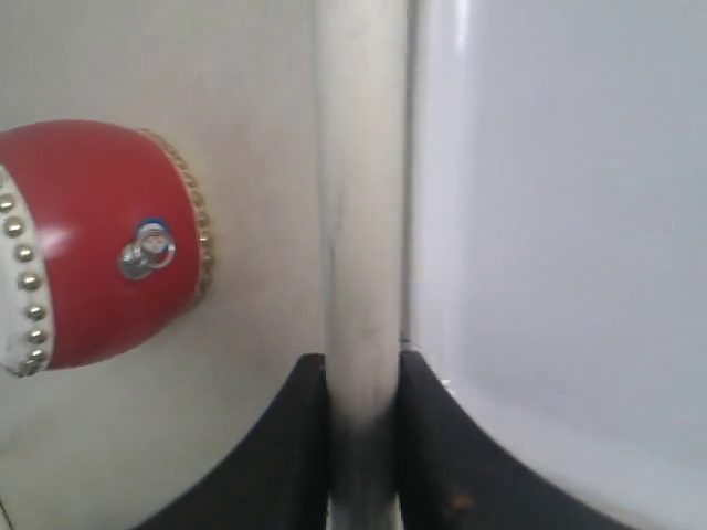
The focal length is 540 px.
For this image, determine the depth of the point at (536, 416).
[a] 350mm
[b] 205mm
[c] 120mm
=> b
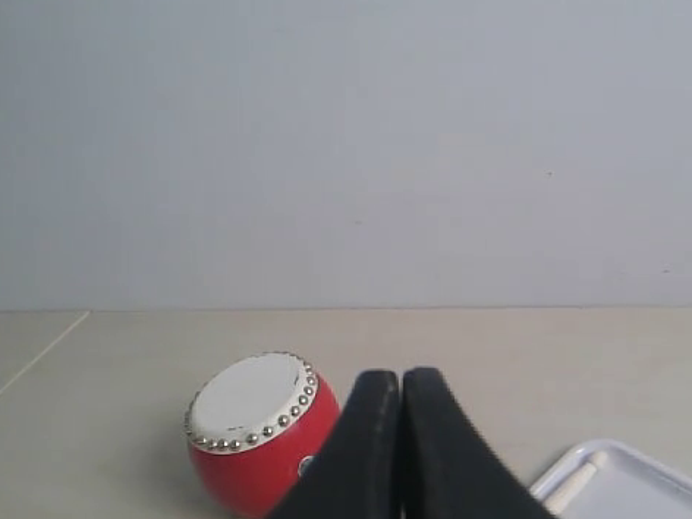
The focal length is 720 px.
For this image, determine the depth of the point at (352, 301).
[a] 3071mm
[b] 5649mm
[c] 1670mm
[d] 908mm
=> d
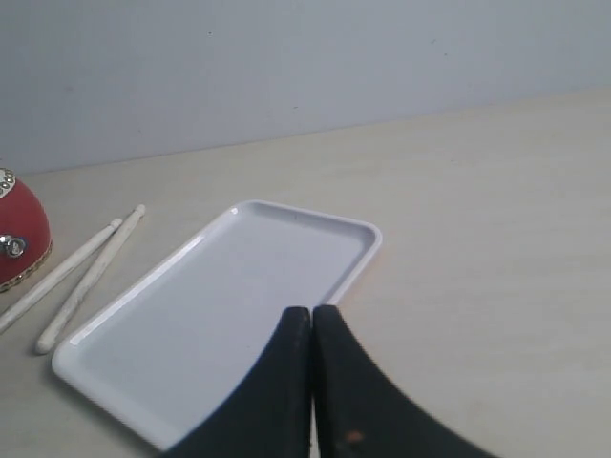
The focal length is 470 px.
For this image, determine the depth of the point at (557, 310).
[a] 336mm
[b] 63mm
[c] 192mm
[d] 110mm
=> a
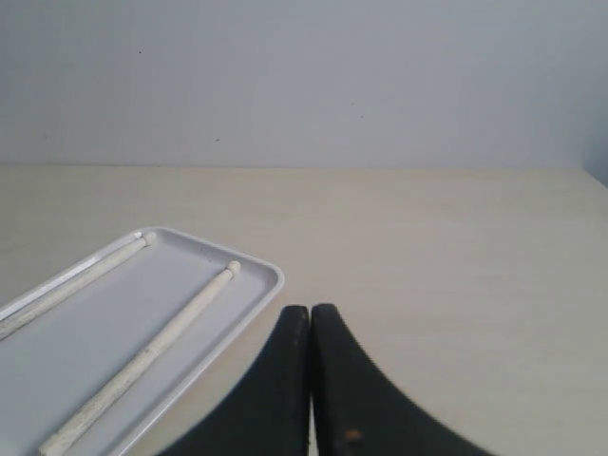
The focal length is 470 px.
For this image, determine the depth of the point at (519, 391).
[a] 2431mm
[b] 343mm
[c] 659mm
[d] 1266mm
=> b
